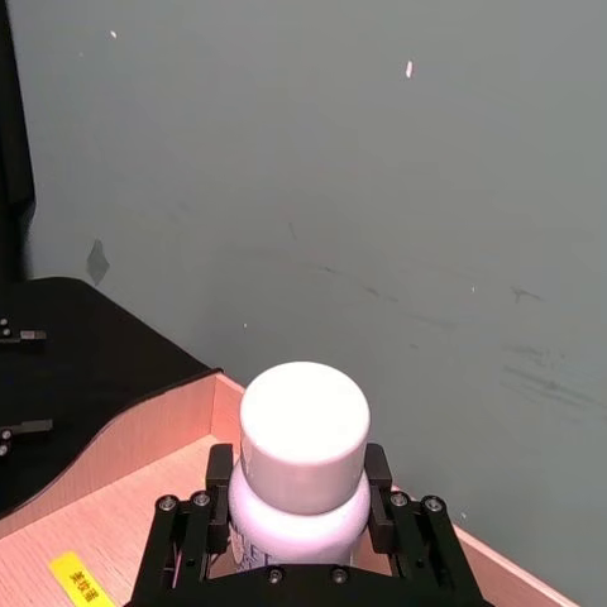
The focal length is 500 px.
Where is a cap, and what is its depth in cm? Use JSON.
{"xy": [304, 411], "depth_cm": 12.9}
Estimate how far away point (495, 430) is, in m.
0.401
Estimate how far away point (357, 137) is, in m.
0.430
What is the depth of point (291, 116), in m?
0.474
